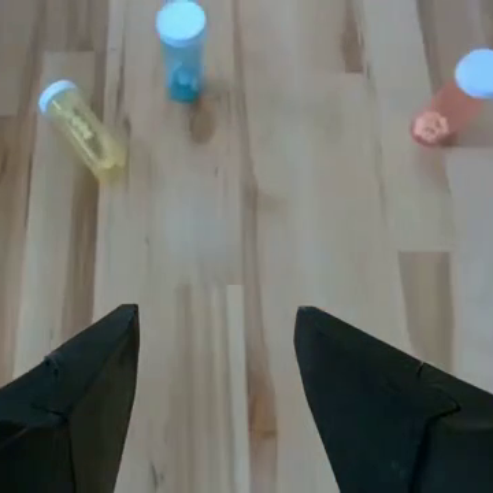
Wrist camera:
Pushed sideways the short way to the frame's border, which border does the orange-red bottle near (481, 82) hit, right or left? Answer: Right.
If a hook dragged the orange-red bottle near (481, 82) horizontally until it reached the nearer side edge of the picture, would it move left or right? Answer: Right.
